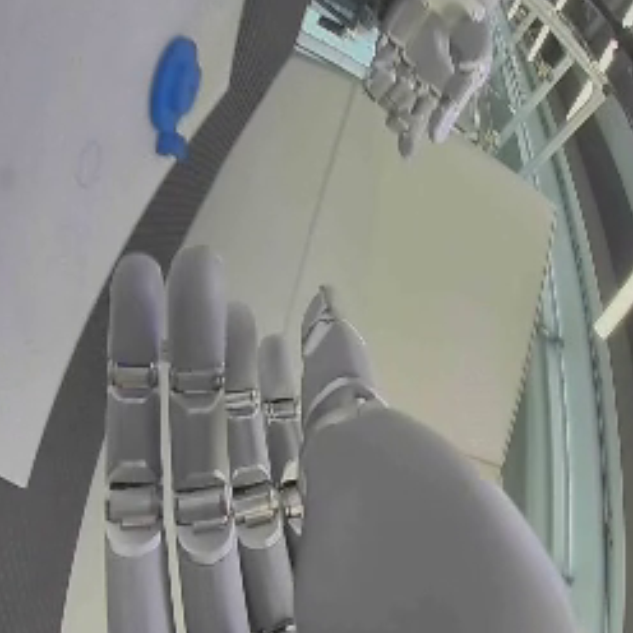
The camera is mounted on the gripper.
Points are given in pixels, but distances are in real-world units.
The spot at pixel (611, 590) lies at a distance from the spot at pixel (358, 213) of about 2128 mm.
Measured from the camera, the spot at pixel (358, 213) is 1120 mm away.
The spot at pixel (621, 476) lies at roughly 1313 mm from the camera.
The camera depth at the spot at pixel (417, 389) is 1115 mm.
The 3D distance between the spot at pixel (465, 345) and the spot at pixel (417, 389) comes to 221 mm.
